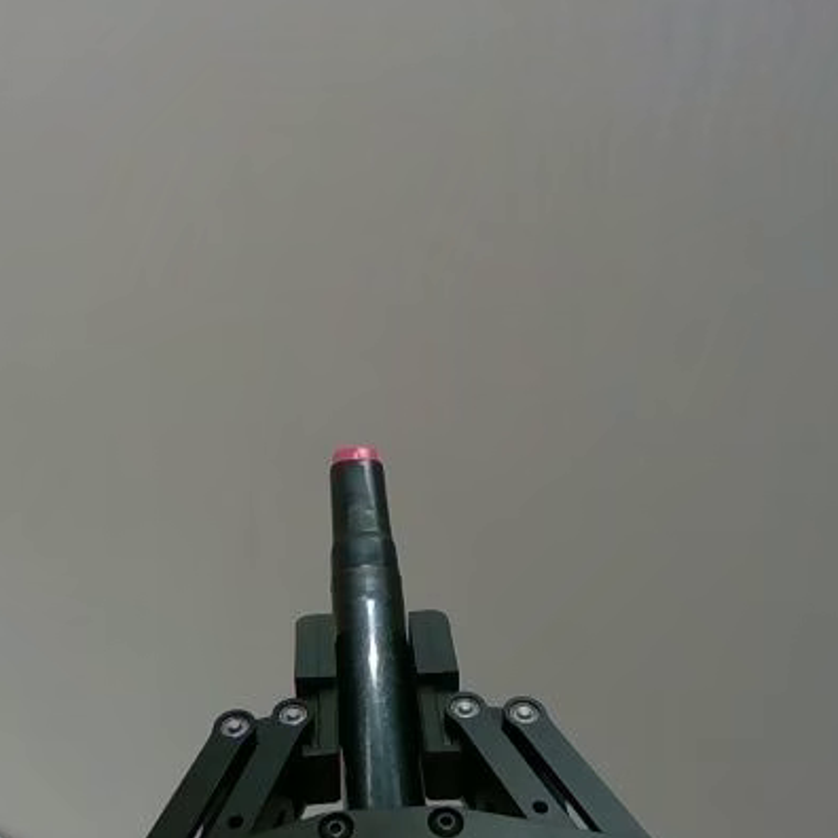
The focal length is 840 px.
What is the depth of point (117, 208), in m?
0.334
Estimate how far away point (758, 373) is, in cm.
23.8
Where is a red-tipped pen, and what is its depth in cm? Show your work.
Location: (371, 593)
Edge pixels: (335, 630), (407, 626)
Size in pixels = sqrt((407 - 335)^2 + (630 - 626)^2) = 72 px
True size ≈ 1.3 cm
Depth = focal length * true size / size in pixels = 840 * 1.3 / 72 = 15.2 cm
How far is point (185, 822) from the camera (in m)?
0.123
